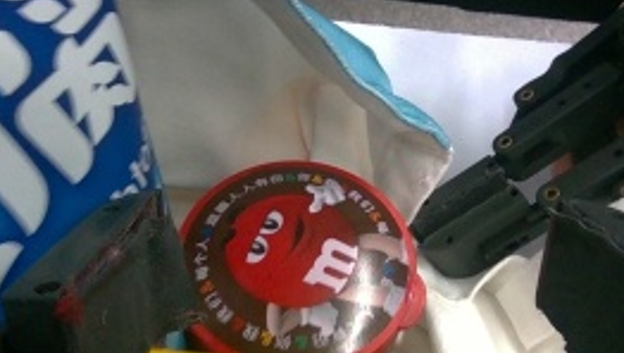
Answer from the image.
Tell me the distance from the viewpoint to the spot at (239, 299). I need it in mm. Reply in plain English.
The distance between the lens and the spot at (239, 299) is 124 mm.
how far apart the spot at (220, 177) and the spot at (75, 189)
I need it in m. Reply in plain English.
The straight-line distance between the spot at (220, 177) and the spot at (75, 189) is 0.095 m.
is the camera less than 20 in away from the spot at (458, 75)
yes
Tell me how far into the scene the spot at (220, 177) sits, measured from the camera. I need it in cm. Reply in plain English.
In camera coordinates, the spot at (220, 177) has a depth of 17.9 cm.
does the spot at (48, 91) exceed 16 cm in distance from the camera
no
